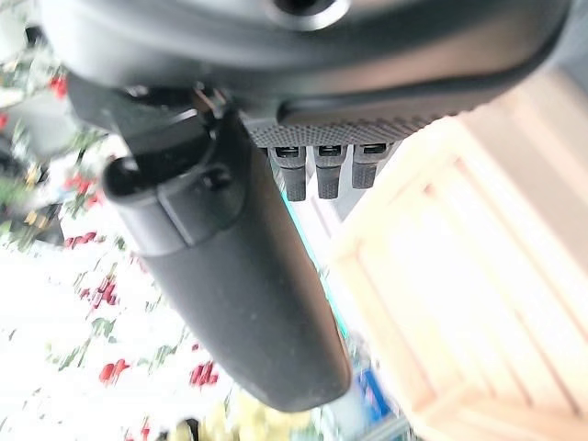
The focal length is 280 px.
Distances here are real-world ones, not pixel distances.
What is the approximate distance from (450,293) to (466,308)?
2.7 cm

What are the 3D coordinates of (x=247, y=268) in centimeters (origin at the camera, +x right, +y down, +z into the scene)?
(-1.0, 1.0, 6.5)

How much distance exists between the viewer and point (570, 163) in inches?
8.61

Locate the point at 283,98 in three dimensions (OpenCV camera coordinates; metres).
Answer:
(-0.002, -0.026, 0.055)

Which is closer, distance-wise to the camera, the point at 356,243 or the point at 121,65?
the point at 121,65

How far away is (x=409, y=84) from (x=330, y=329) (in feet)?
0.25

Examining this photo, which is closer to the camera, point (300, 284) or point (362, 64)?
point (362, 64)

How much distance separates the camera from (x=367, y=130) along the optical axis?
0.07 m

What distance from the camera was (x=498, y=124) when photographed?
0.775 ft

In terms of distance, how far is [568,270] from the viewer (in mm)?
214

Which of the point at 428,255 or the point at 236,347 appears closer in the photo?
the point at 236,347

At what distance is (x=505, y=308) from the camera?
1.052 ft

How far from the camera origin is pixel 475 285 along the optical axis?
13.71 inches

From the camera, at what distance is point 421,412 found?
0.47 meters

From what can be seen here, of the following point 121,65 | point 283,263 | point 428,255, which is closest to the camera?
point 121,65

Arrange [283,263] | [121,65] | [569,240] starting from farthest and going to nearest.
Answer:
1. [569,240]
2. [283,263]
3. [121,65]

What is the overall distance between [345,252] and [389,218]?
10.9 centimetres

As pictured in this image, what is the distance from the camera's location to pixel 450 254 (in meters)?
0.37

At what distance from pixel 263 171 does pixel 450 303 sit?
0.44 m

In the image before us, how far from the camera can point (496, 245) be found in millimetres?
299

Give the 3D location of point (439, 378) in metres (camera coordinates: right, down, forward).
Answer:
(0.263, 0.267, 0.487)

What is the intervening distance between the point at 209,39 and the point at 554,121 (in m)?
0.30

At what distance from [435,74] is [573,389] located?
1.324 ft
